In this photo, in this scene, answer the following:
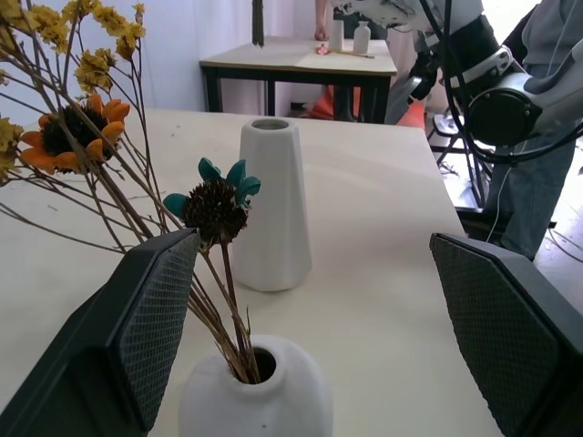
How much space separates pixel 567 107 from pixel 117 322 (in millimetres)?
414

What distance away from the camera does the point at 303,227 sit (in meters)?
0.315

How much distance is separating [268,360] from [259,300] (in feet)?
0.505

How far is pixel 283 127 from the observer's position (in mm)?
309

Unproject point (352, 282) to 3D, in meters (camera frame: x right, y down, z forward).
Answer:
(0.059, 0.058, 0.345)

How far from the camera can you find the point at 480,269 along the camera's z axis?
7.9 centimetres

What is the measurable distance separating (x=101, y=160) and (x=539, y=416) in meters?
0.146

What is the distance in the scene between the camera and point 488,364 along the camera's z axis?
76mm

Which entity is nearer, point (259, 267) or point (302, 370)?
point (302, 370)

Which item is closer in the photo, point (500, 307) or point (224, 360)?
point (500, 307)

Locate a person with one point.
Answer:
(551,55)

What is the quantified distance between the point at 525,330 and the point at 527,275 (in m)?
0.012

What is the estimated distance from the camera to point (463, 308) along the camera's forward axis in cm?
8.7

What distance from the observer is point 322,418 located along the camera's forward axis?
15.3cm

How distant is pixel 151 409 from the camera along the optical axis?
0.072 m

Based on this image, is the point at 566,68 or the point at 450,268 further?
the point at 566,68

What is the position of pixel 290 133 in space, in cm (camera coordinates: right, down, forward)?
(-0.1, -6.9, 28.4)

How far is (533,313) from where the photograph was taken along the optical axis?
0.064 m
